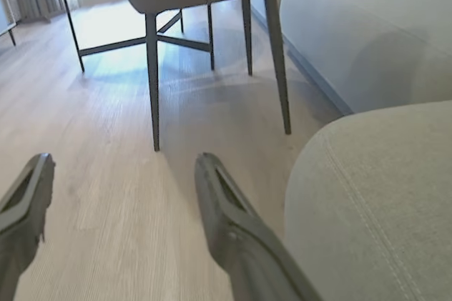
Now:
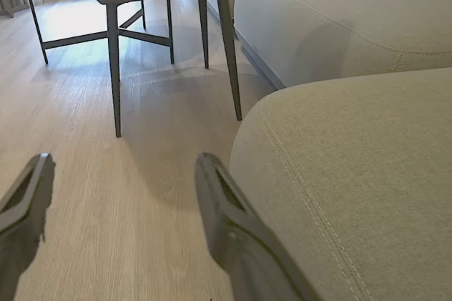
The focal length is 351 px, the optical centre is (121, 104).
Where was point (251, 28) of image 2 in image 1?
[300, 34]
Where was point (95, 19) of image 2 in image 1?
[131, 24]
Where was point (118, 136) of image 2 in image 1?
[156, 149]
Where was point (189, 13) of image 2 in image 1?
[230, 14]
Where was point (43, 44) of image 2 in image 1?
[80, 51]
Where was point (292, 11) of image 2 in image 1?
[350, 16]
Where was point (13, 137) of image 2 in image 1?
[49, 149]
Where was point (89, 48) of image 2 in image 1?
[125, 55]
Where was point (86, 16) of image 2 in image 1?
[123, 20]
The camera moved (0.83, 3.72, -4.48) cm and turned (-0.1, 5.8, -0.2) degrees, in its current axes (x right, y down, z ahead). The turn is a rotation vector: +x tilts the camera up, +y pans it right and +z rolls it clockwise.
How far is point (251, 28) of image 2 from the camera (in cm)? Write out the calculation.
Same point in image 1: (300, 34)
Lens distortion: small
Corrected for the turn = (300, 34) rotated by (0.1, -5.8, 0.2) degrees = (258, 37)
Parallax in y = 37 - 28 = 9 px, too small to triangulate
Depth by eye ~ 131.3 cm
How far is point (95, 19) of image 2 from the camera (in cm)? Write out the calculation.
Same point in image 1: (131, 24)
Lens distortion: small
Corrected for the turn = (131, 24) rotated by (0.1, -5.8, 0.2) degrees = (96, 23)
Parallax in y = 23 - 19 = 4 px, too small to triangulate
Depth by eye ~ 261.7 cm
